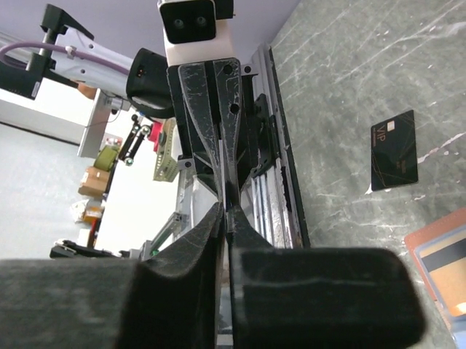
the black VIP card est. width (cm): 5
